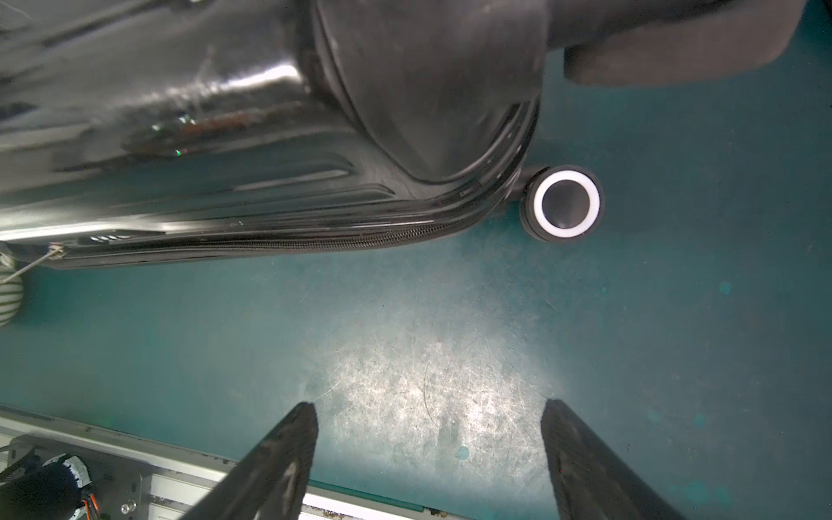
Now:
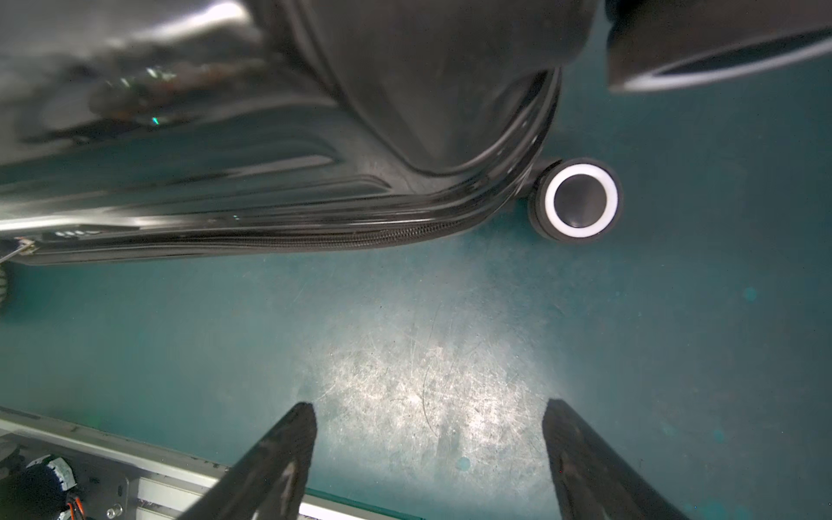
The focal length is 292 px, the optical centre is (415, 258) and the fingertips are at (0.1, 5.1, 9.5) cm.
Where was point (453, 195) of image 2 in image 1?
[448, 200]
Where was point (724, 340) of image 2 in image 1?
[703, 331]
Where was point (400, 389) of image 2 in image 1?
[402, 383]
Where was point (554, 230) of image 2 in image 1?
[542, 231]
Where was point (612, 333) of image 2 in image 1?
[600, 327]
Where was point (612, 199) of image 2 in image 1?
[595, 202]
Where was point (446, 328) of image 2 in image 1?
[445, 324]
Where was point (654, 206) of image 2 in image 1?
[636, 207]
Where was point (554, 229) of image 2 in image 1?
[543, 230]
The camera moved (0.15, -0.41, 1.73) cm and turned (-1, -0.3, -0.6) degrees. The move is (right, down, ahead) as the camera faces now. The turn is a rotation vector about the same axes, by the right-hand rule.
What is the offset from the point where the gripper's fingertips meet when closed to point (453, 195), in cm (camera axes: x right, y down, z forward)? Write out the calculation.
In image 1: (448, 200)
Lens distortion: small
With the camera's turn undone = (448, 200) rotated by (1, 0.3, 0.6) degrees = (450, 195)
Disparity in x = 450 - 453 = -3 px, too small to triangulate
Depth by eye ≈ 14.2 cm
Right of the camera ≈ 1.8 cm
Down from the camera ≈ -2.8 cm
From the fingertips = (right, down, depth) - fingertips = (1.8, -2.8, 14.2) - (0.1, 5.1, 9.5) = (1.7, -7.9, 4.7) cm
Between the fingers? no
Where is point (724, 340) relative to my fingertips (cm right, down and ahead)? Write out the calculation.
In image 1: (703, 331)
Lens distortion: small
With the camera's turn undone = (703, 331) rotated by (1, 0.3, 0.6) degrees = (704, 329)
Disparity in x = 704 - 724 = -20 px
Pixels from centre = 704 - 415 = 289 px
Depth = (focal length * move right - pixels from centre * move ahead) / disparity = (292 * 0.15 - 289 * 1.73) / (-20) = (43.8 - 499.97) / (-20) = -456.17 / (-20) = 22.8 cm
Right of the camera ≈ 24.2 cm
Down from the camera ≈ 6.0 cm
From the fingertips = (right, down, depth) - fingertips = (24.2, 6.0, 22.8) - (0.1, 5.1, 9.5) = (24.1, 0.9, 13.3) cm
Between the fingers? no
